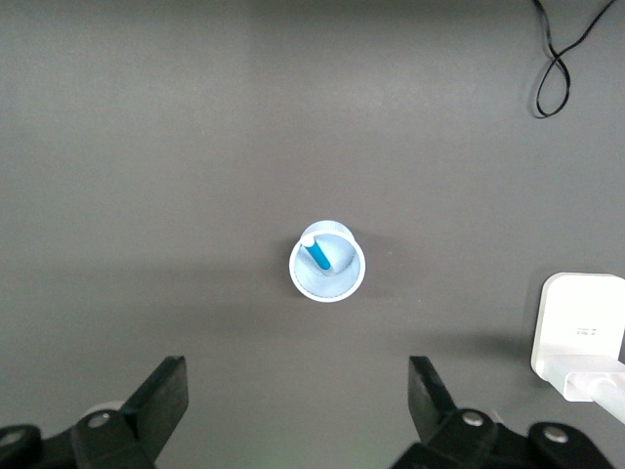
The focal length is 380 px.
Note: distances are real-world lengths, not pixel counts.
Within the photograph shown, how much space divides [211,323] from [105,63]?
390mm

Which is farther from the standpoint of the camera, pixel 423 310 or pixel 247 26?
pixel 423 310

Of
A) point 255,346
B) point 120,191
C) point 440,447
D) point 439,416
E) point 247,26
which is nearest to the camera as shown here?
point 440,447

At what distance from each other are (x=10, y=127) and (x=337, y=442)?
67.5 centimetres

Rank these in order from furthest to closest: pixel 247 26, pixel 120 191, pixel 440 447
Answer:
pixel 120 191 > pixel 247 26 > pixel 440 447

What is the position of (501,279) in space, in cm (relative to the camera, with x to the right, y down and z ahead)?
(27.2, 6.4, 54.9)

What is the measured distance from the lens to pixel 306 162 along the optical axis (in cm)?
51.9

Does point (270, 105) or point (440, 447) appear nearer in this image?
point (440, 447)

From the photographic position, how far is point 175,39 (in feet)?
1.61

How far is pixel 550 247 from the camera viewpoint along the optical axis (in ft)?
1.76

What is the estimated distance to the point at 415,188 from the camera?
1.717ft

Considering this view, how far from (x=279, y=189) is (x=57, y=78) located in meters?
0.33

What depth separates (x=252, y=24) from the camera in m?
0.48

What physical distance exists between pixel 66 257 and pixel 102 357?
166 mm

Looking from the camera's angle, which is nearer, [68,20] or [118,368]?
[68,20]

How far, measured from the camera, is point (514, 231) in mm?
533

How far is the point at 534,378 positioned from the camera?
0.58 metres

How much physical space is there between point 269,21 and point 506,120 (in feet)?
1.11

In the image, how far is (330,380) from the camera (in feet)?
1.93

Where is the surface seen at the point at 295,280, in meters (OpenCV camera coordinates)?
(-0.023, 0.053, 0.450)

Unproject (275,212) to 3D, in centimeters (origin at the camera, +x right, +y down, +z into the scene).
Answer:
(-5.5, -3.3, 53.5)

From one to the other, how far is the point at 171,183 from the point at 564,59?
0.55 metres

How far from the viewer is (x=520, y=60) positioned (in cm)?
48.6
